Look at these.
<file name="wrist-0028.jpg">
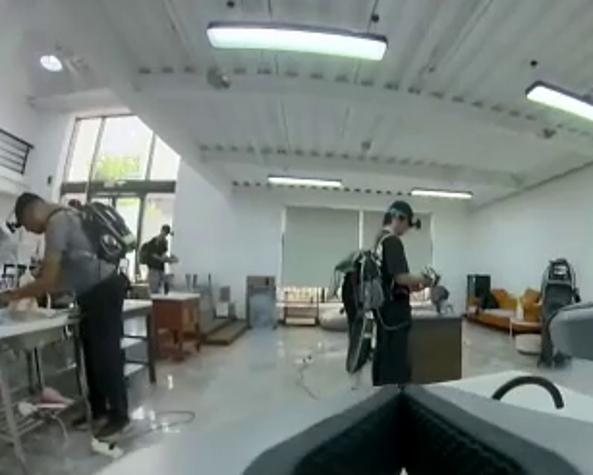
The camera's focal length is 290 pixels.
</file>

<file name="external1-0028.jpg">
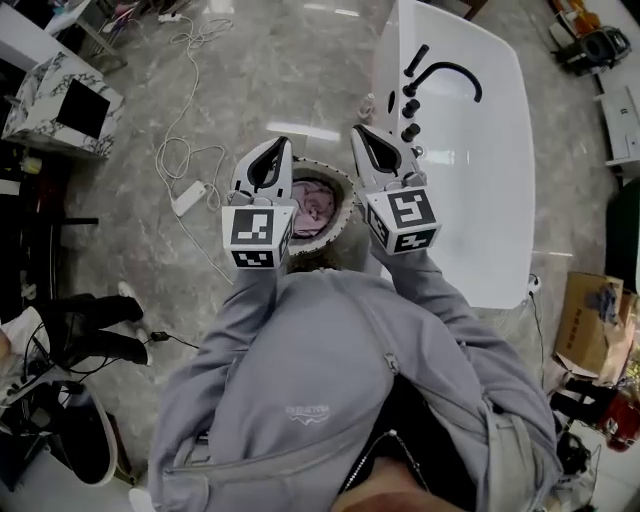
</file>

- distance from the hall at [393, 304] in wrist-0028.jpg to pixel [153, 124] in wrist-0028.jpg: 3.17m
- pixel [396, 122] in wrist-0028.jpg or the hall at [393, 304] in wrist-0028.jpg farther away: pixel [396, 122] in wrist-0028.jpg
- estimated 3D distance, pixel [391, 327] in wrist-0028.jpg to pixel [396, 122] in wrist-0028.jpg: 2.45m
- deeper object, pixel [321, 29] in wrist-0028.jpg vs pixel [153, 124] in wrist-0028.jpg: pixel [153, 124] in wrist-0028.jpg
